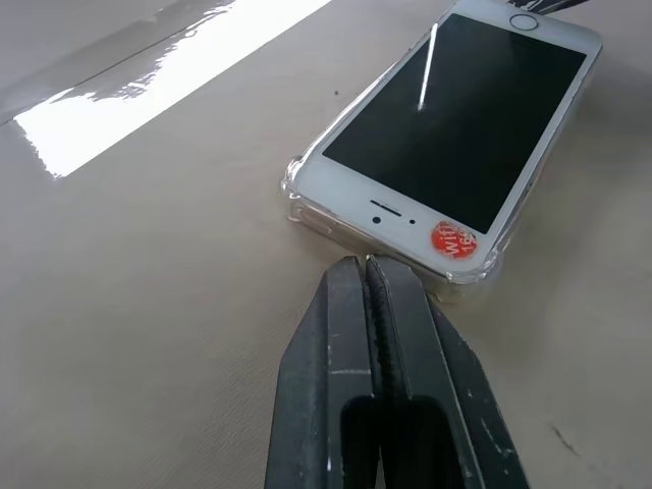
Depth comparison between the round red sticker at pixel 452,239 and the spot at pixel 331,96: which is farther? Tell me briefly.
The spot at pixel 331,96.
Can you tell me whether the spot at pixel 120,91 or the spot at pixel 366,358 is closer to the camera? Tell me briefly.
I'd say the spot at pixel 366,358.
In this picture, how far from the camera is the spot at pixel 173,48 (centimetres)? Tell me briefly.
15 cm or so.
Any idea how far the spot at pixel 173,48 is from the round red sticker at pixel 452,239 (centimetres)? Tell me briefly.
About 13 cm.
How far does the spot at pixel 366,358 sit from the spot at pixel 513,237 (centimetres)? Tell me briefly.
The distance is about 8 cm.
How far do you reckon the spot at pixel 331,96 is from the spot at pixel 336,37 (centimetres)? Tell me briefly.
roughly 4 cm
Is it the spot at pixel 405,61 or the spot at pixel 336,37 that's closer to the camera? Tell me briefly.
The spot at pixel 405,61 is the nearer one.
